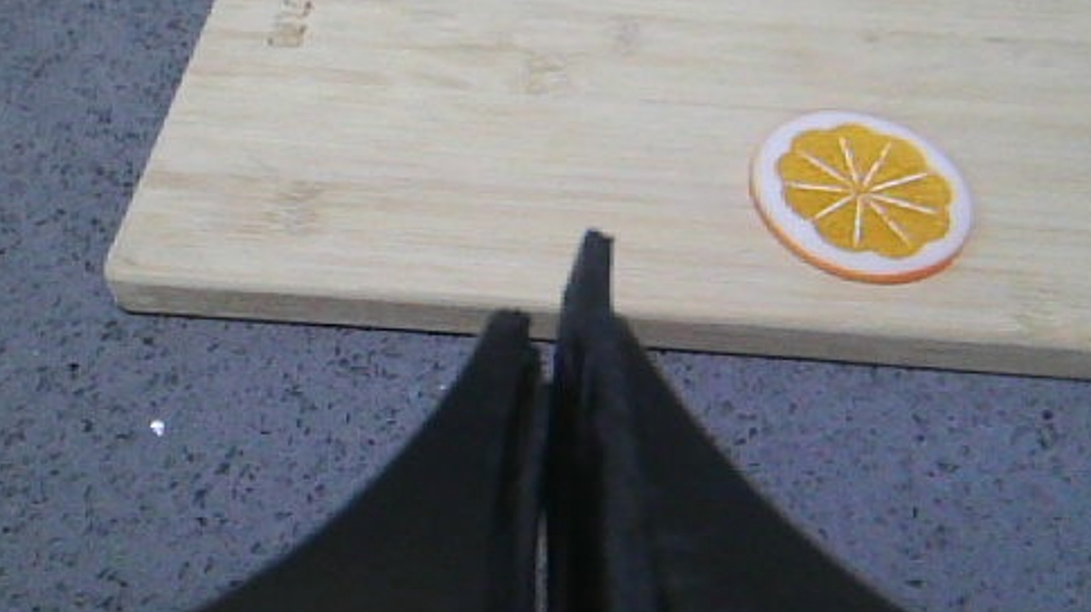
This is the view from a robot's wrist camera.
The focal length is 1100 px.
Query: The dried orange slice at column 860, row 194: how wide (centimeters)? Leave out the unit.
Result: 5.8
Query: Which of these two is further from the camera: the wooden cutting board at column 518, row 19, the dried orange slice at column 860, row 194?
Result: wooden cutting board
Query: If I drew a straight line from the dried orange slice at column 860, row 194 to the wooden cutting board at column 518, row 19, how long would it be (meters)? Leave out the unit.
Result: 0.119
